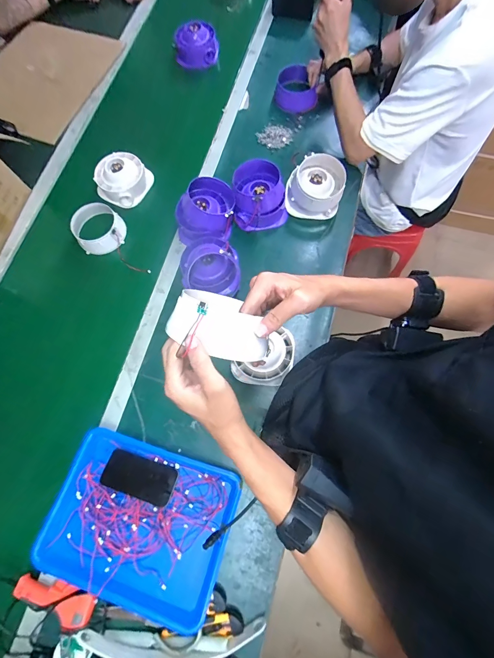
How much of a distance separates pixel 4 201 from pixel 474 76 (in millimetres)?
1083

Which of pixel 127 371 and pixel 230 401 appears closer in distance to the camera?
pixel 230 401

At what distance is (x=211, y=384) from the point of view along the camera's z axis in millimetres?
308

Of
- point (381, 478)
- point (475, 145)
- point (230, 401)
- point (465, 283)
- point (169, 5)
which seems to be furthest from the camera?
point (169, 5)

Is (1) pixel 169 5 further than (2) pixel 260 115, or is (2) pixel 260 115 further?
(1) pixel 169 5

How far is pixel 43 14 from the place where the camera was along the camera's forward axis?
3.362 ft

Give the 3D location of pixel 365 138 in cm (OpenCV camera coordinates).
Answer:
(28.3, -45.6, 72.6)

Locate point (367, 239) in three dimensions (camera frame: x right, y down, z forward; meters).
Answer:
(0.443, -0.329, 1.118)

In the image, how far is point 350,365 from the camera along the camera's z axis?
0.399 meters

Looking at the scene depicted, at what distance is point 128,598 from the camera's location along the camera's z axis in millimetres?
523

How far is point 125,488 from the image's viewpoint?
0.591 m

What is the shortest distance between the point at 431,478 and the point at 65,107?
1.391 metres

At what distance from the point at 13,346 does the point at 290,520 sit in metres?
1.047

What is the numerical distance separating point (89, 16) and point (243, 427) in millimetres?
1561

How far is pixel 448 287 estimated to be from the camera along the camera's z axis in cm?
36.8

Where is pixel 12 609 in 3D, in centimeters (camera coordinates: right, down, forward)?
(-41.4, 49.5, 53.5)

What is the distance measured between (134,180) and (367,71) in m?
0.739

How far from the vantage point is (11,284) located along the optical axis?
3.061 ft

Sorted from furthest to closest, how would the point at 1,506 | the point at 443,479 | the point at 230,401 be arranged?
1. the point at 1,506
2. the point at 230,401
3. the point at 443,479

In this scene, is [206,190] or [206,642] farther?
[206,190]

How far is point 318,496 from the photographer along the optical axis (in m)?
0.314

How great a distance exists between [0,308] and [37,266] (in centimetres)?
16.7

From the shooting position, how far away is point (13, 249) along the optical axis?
82.0cm
